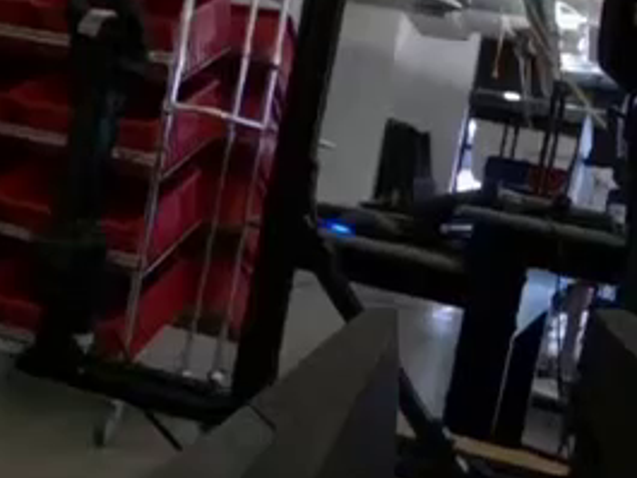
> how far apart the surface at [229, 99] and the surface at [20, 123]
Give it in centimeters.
67 cm
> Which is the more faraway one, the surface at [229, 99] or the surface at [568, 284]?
The surface at [229, 99]
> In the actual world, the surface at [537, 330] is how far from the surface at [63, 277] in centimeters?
66 cm
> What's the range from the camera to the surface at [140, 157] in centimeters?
248 cm
